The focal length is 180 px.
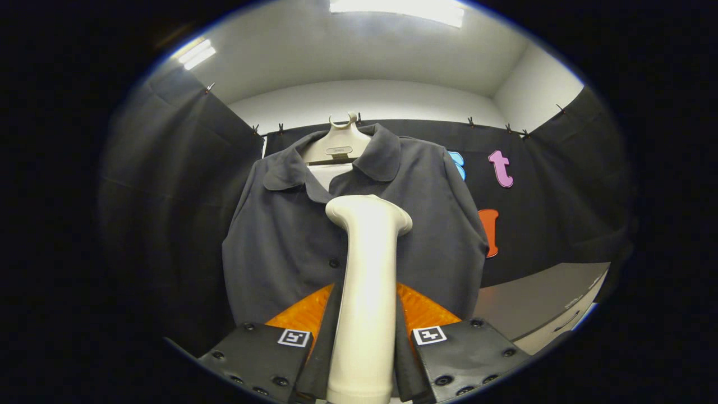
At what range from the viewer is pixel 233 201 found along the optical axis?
2.920 ft

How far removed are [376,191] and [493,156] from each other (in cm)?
122.5

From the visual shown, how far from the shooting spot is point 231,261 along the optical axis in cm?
25.3

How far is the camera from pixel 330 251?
269 mm

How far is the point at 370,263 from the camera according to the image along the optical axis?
114 millimetres

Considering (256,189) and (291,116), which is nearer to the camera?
(256,189)

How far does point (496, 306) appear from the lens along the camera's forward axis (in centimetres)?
29.8

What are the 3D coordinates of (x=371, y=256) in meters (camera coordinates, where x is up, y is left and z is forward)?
(-0.036, -0.005, 0.119)

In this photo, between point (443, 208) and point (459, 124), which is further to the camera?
point (459, 124)

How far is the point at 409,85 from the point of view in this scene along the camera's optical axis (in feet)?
6.555

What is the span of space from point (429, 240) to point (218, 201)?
100.1 centimetres

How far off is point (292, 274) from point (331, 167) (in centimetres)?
22.3

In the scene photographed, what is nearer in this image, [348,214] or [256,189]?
[348,214]

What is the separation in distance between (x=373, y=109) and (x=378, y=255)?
2.269 meters

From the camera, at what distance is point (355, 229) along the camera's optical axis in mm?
140

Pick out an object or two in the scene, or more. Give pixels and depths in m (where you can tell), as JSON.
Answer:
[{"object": "white garment steamer", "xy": [367, 264], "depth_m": 0.113}, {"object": "dark grey short-sleeved shirt", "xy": [281, 240], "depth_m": 0.281}, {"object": "pale hanger", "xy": [338, 145]}]

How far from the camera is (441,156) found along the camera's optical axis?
1.060 feet

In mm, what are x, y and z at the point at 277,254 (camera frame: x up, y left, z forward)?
(-86, 143, 273)
